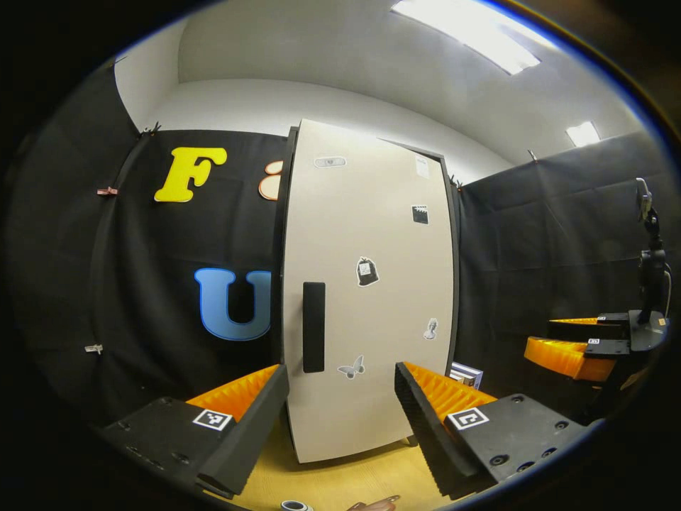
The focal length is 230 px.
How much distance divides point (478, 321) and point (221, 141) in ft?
5.297

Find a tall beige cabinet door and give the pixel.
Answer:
[370, 297]

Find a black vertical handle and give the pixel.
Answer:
(313, 327)

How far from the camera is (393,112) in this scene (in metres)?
1.443

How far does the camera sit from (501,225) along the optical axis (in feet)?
3.135

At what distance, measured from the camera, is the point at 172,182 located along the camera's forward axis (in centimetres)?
70.9

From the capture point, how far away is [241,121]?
935 millimetres

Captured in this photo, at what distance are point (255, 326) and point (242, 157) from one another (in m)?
0.807

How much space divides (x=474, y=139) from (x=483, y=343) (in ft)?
7.282

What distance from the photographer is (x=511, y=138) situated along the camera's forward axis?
1546mm

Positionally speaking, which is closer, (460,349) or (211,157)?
(211,157)

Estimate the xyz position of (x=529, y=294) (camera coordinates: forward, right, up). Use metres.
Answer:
(0.768, 0.877, -0.199)

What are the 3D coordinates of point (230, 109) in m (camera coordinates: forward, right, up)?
(0.912, -0.613, 0.933)

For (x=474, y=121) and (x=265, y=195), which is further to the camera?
(x=474, y=121)

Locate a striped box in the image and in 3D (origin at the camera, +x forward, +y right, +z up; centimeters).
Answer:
[466, 374], at (58.3, 42.8, -45.5)

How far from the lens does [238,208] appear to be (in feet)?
2.689

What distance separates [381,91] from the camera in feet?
4.695

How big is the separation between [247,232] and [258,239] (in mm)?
53

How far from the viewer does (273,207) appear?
87.8cm

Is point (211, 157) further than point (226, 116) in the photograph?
No
